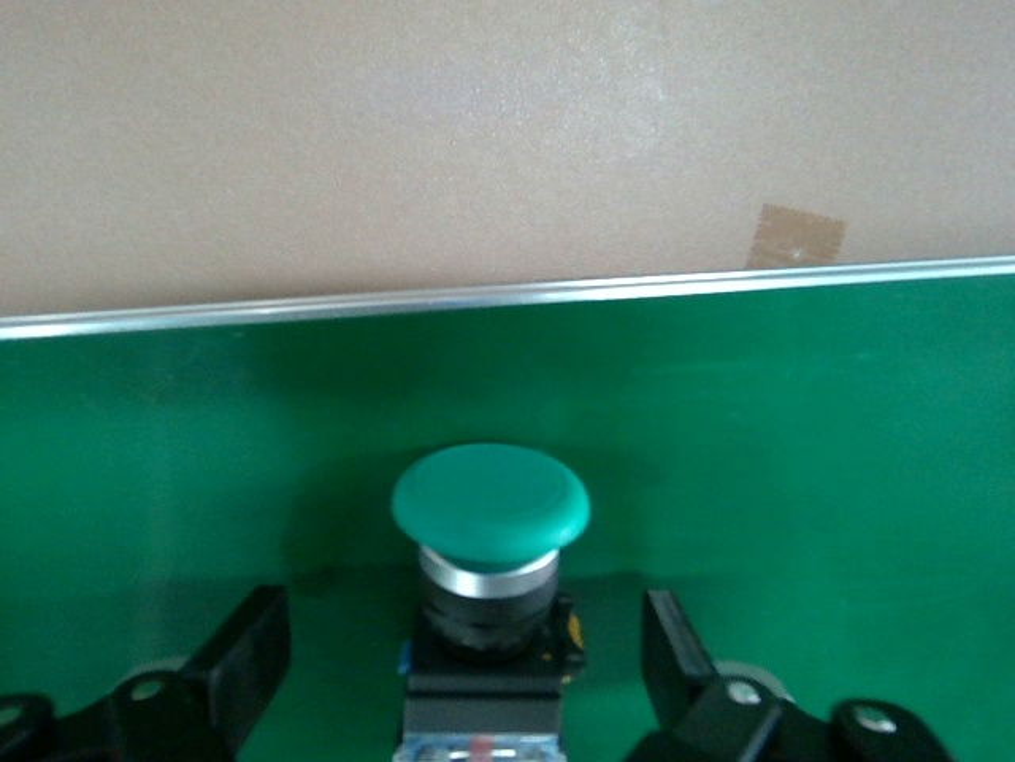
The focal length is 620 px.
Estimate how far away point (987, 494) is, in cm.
15.0
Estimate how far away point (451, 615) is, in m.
0.134
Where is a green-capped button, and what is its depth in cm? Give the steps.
Position in the image: (484, 504)
Edges: (394, 504), (587, 504)
Span in the image = 587 − 394 = 193 px
True span ≈ 4.1 cm
Depth = focal length × true span ÷ span in the image = 620 × 4.1 ÷ 193 = 13.2 cm
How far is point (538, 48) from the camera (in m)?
0.180
